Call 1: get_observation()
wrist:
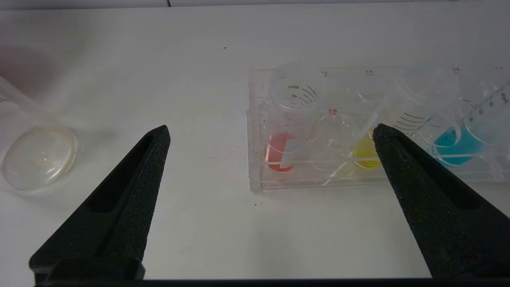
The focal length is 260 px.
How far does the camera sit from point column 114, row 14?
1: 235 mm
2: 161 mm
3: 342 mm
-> 3
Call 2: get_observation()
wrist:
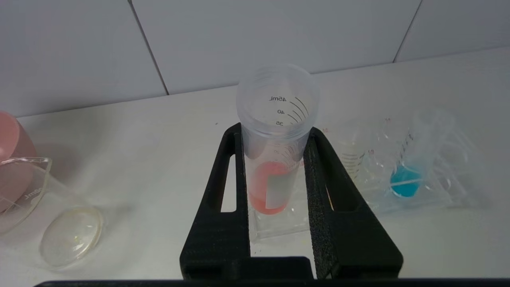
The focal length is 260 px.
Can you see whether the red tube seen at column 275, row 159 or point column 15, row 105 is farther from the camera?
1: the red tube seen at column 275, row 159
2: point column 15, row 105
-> 2
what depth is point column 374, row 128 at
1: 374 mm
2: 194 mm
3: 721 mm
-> 1
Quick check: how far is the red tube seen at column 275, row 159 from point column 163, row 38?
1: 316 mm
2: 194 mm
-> 1
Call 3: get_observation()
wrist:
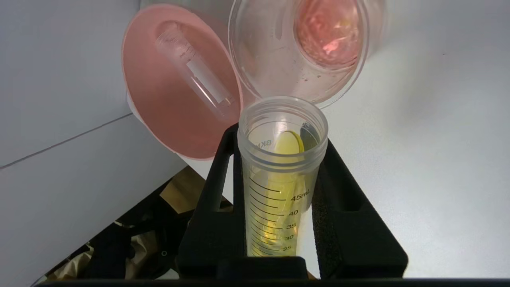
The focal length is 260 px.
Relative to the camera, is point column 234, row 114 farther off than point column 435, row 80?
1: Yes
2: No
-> 1
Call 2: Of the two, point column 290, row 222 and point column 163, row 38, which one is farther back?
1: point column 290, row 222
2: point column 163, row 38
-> 2
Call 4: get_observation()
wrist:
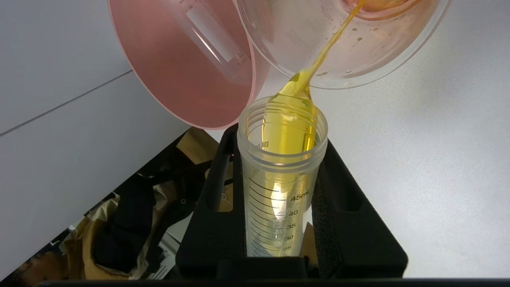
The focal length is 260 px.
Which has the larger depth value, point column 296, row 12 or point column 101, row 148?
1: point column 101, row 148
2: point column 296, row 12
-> 1
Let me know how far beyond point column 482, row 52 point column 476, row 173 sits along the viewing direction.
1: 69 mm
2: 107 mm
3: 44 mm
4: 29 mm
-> 3
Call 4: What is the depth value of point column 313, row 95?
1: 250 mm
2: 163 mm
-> 1
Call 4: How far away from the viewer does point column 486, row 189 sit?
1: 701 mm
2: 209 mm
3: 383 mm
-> 2
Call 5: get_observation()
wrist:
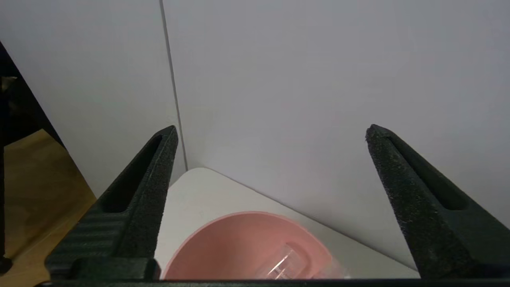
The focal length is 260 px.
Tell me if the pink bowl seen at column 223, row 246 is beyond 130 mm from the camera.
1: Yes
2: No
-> 1
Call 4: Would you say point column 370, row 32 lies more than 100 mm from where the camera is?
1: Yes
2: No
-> 1
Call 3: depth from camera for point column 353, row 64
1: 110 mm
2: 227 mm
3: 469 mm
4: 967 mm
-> 2
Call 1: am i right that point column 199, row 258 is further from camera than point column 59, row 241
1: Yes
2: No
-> 1
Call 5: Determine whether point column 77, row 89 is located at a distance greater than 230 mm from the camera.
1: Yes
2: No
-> 1
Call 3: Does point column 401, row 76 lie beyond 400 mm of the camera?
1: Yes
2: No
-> 2
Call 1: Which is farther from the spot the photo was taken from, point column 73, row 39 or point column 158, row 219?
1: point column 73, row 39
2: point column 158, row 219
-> 1
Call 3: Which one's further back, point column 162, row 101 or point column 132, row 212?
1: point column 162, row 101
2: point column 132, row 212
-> 2
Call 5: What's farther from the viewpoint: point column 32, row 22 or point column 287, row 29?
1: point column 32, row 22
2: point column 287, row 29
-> 1
